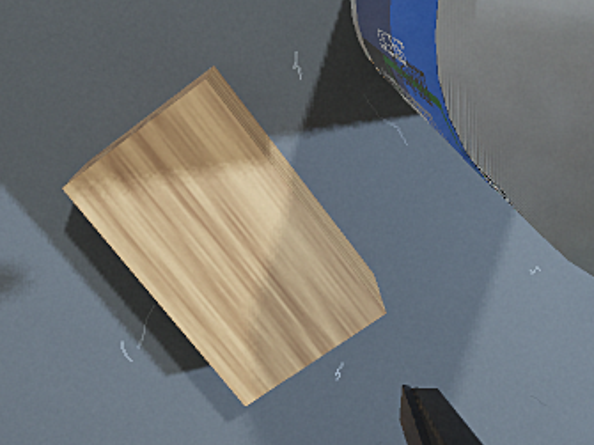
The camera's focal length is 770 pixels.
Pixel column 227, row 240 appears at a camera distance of 0.20 meters.
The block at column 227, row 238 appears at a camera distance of 0.20 meters.
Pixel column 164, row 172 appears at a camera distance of 0.20 meters.
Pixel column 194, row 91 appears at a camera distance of 0.19 meters.
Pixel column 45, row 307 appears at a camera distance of 0.24 meters.
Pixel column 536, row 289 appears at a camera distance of 0.24 meters.
